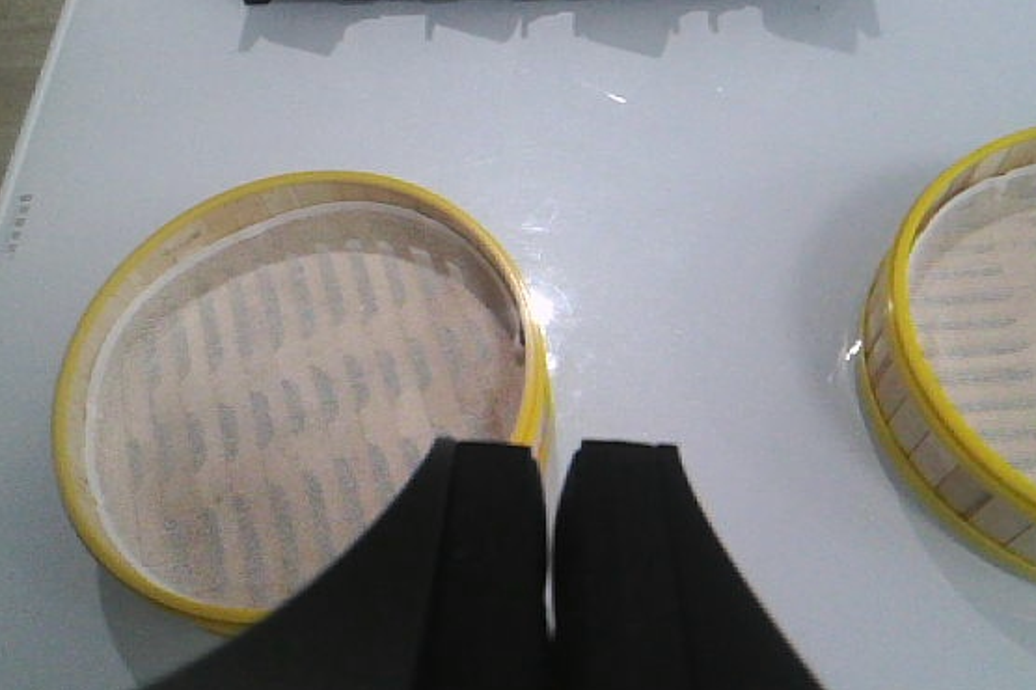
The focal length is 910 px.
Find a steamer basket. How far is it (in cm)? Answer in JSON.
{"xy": [267, 366], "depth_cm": 46.1}
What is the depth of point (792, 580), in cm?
41.7
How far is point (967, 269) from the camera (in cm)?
45.3
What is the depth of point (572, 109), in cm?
56.1
